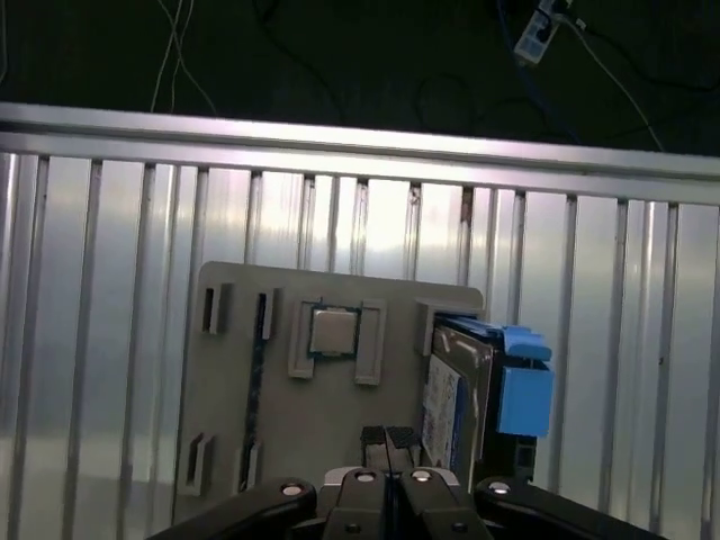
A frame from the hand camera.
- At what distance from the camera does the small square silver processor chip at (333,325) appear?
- I'd estimate 31.6 centimetres.
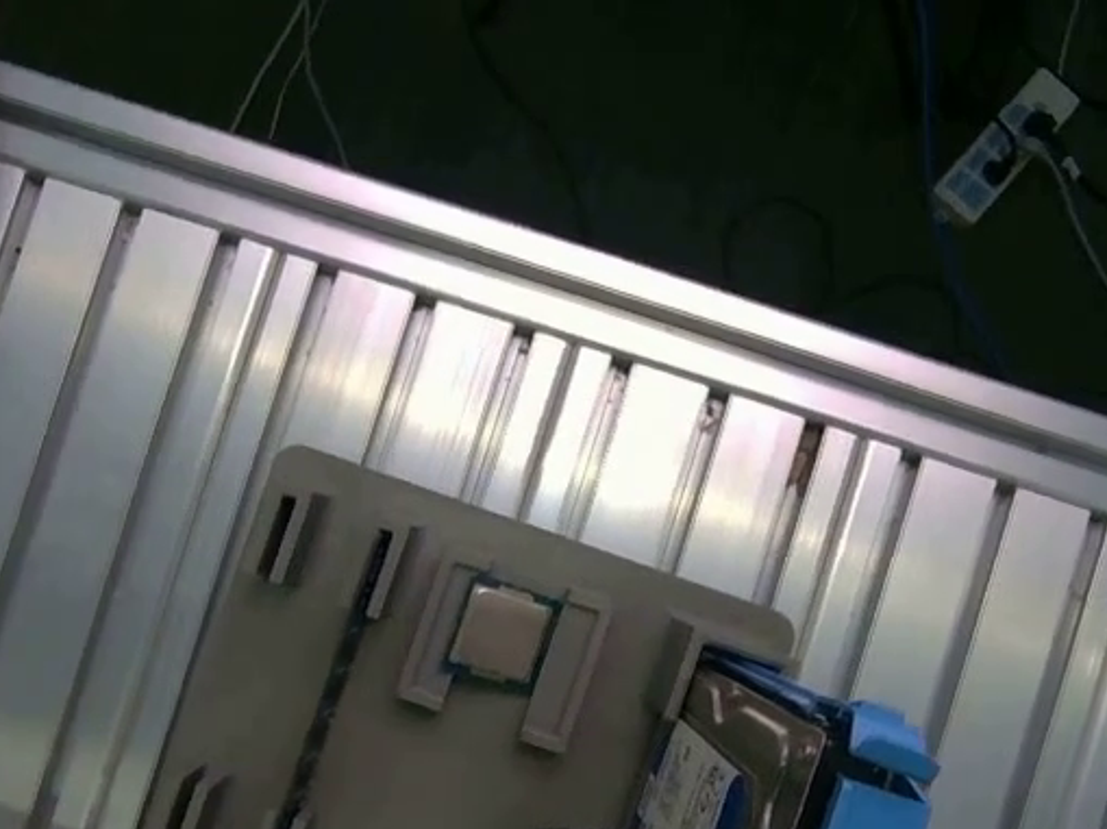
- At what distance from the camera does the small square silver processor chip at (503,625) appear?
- I'd estimate 31.6 centimetres.
